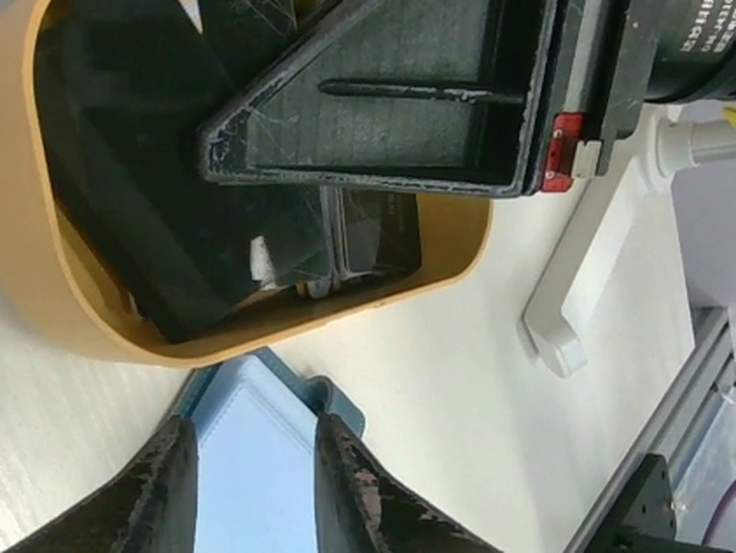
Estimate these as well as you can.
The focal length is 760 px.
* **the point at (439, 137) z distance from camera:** 199 millimetres.
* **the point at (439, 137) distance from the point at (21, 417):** 131 millimetres.
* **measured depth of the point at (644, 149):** 478 millimetres.
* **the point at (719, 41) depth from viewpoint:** 208 millimetres.
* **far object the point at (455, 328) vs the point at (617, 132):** The point at (455, 328).
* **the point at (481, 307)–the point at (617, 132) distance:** 187 millimetres.
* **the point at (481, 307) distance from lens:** 374 millimetres.
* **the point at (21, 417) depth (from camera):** 187 millimetres.
